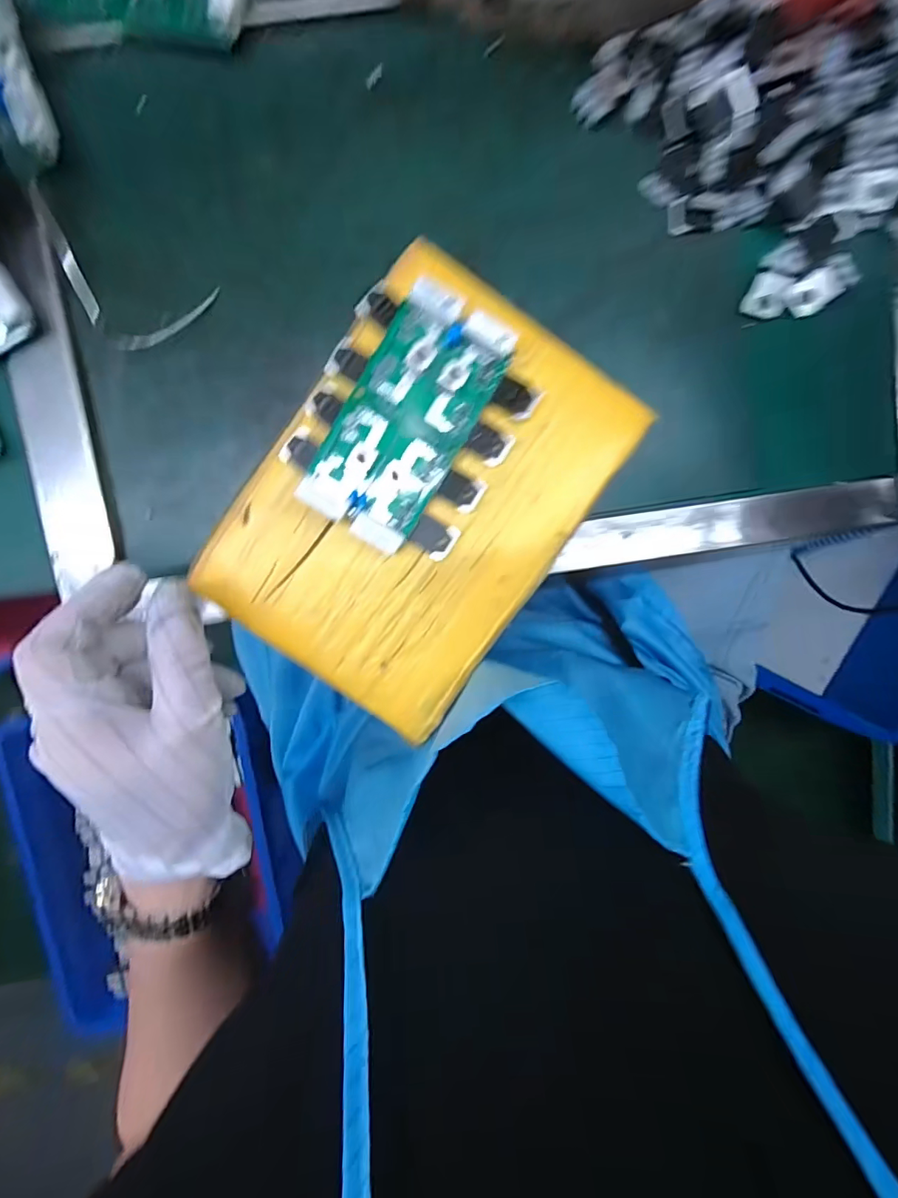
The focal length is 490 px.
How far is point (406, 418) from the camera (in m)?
0.211
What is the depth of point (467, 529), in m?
0.228
